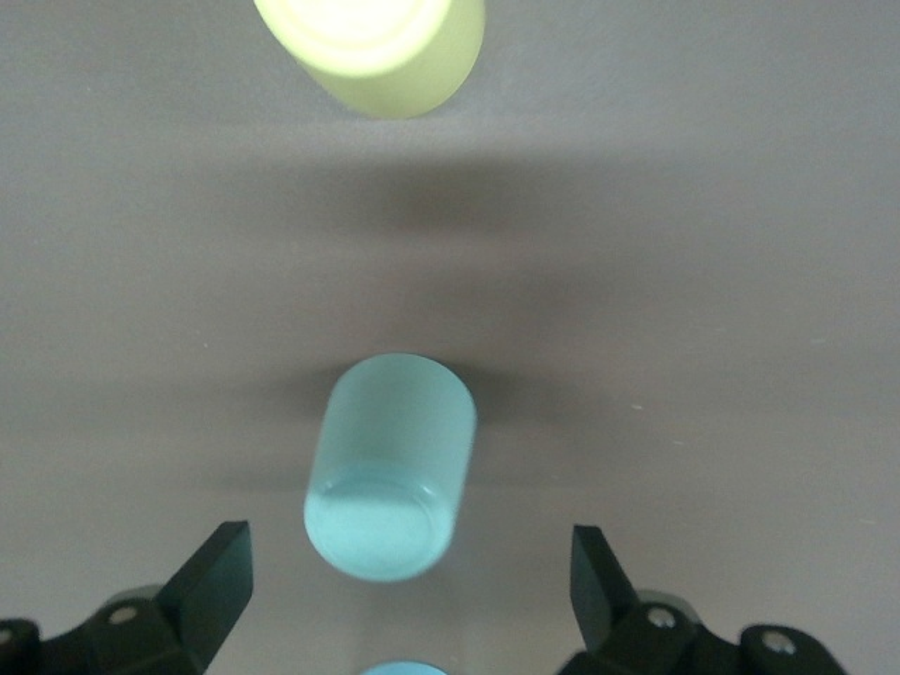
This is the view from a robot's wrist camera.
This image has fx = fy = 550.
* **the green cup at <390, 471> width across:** 6 centimetres.
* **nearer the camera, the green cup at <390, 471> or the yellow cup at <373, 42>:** The yellow cup.
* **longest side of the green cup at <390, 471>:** 10 centimetres.
